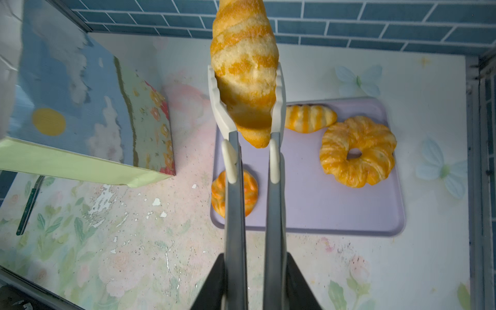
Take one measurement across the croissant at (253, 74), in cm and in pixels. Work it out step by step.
Actual size ≈ 5.0 cm
Opposite edges: (214, 74), (276, 74)
Apparent size = 276 - 214 = 62 px
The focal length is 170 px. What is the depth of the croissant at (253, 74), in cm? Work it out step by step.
Distance = focal length * actual size / apparent size = 170 * 5.0 / 62 = 13.7 cm
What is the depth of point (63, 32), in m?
0.241
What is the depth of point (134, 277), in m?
0.390
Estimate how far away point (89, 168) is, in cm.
27.5
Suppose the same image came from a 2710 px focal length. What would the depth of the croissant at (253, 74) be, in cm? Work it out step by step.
Distance = focal length * actual size / apparent size = 2710 * 5.0 / 62 = 218.5 cm
